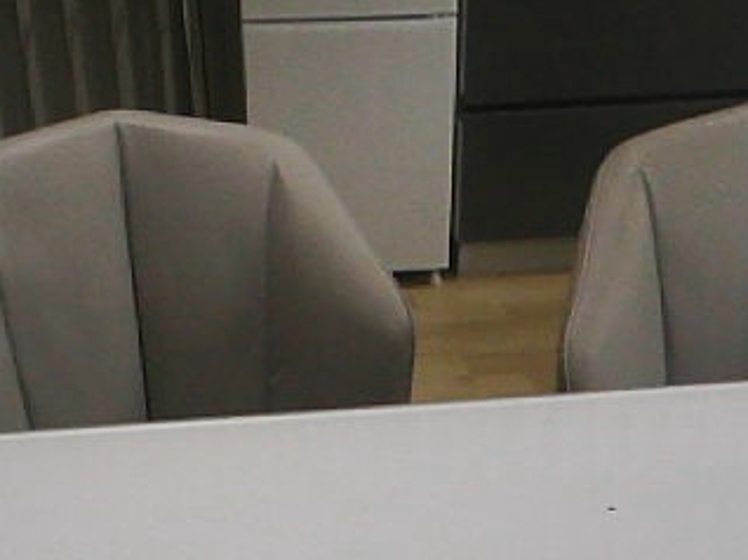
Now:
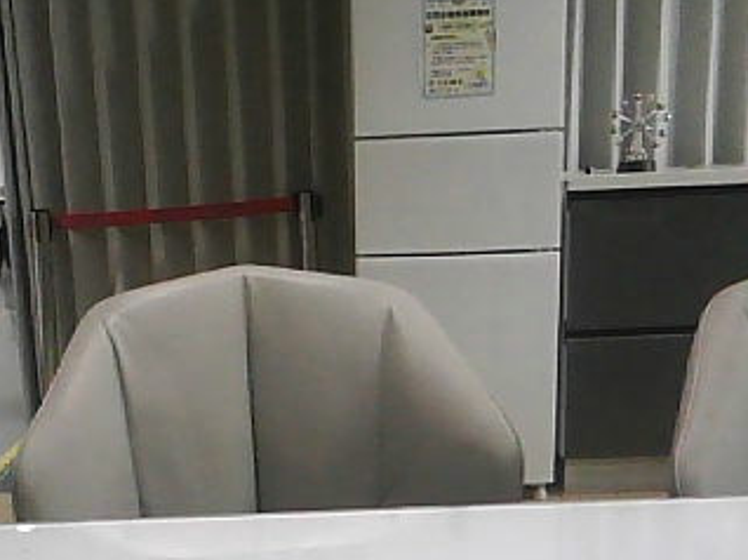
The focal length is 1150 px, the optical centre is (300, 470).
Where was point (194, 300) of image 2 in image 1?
[63, 155]
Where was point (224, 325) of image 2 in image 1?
[98, 185]
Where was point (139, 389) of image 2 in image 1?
[11, 260]
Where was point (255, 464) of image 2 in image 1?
[139, 337]
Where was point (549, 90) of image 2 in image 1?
out of view
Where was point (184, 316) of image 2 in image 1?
[54, 175]
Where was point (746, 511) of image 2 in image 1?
[631, 411]
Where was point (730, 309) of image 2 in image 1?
[624, 170]
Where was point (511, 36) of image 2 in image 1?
out of view
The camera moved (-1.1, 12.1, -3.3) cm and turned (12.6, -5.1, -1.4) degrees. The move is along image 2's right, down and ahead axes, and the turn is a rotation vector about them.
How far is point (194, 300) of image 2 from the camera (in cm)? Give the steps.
Match in image 1: (63, 155)
Lens distortion: small
Corrected for the turn = (63, 155) rotated by (-12.6, 5.1, 1.4) degrees = (179, 414)
Parallax in y = 414 - 300 = 114 px
Pixels from centre = 414 - 470 = -56 px
Depth = (focal length * move down - pixels from centre * move ahead) / parallax = (1150 * 12.1 - (-56) * (-3.3)) / 114 = (13915 - 184.8) / 114 = 13730.2 / 114 = 120.4 cm
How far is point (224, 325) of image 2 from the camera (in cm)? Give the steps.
Match in image 1: (98, 185)
Lens distortion: small
Corrected for the turn = (98, 185) rotated by (-12.6, 5.1, 1.4) degrees = (211, 442)
Parallax in y = 442 - 325 = 117 px
Pixels from centre = 442 - 470 = -28 px
Depth = (focal length * move down - pixels from centre * move ahead) / parallax = (1150 * 12.1 - (-28) * (-3.3)) / 117 = (13915 - 92.4) / 117 = 13822.6 / 117 = 118.1 cm
